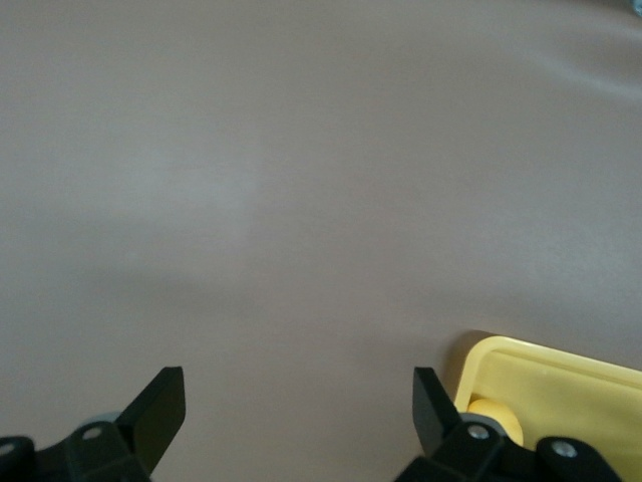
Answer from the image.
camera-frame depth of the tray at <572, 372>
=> 43.2 cm
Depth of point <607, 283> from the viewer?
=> 42.2 cm
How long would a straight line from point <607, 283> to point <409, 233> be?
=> 22.1 cm
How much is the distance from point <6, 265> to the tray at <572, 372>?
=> 70.4 cm
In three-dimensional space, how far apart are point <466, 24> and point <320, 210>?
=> 26.9 cm
